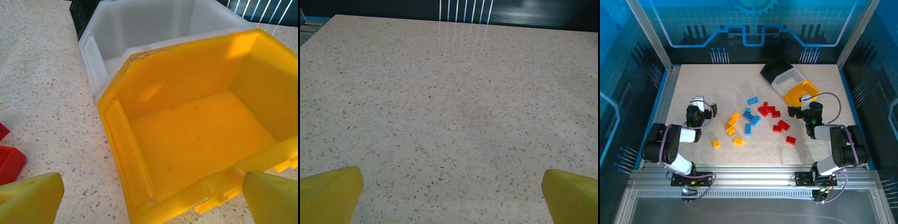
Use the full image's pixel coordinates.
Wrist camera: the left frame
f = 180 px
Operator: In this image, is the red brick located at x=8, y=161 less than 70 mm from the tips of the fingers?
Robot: no
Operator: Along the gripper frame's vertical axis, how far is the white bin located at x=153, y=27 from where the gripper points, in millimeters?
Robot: up by 67 mm
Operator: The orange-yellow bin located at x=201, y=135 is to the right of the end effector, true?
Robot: yes
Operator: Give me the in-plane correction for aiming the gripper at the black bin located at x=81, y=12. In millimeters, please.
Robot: left by 111 mm, up by 90 mm
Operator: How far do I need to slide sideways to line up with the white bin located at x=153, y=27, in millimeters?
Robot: right by 4 mm
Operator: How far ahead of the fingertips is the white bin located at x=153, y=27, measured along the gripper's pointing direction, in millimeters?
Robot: approximately 230 mm
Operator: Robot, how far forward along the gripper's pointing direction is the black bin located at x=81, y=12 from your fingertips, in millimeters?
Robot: approximately 262 mm
